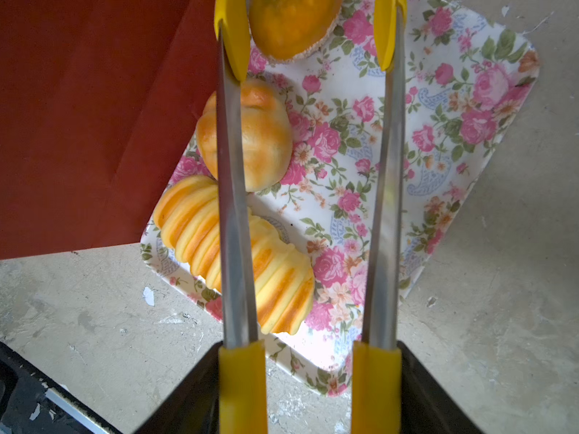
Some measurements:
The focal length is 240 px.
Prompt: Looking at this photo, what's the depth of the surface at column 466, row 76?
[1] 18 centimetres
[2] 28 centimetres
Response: [1] 18 centimetres

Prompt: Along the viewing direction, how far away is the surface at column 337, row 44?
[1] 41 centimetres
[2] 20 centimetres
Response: [2] 20 centimetres

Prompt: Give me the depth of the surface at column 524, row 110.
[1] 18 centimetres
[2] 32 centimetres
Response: [1] 18 centimetres

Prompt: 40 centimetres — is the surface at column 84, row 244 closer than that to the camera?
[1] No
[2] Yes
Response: [2] Yes

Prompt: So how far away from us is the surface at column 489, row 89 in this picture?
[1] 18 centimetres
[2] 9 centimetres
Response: [1] 18 centimetres

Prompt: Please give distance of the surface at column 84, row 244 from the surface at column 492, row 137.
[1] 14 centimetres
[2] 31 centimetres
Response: [2] 31 centimetres

